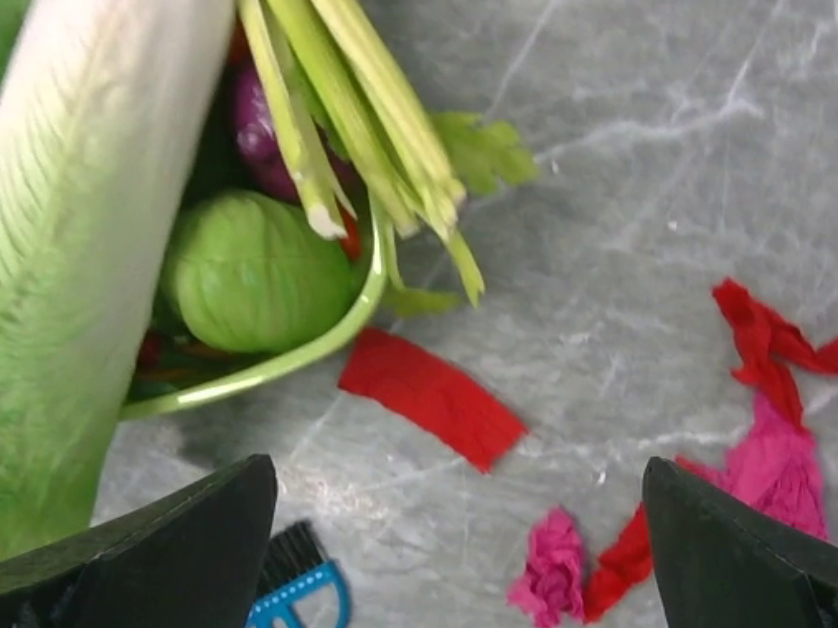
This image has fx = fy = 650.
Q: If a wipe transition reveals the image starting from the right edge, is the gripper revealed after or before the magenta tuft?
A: after
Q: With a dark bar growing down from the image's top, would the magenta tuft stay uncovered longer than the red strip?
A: yes
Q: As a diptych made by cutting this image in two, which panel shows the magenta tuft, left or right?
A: right
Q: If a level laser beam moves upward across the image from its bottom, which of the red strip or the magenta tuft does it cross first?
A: the magenta tuft
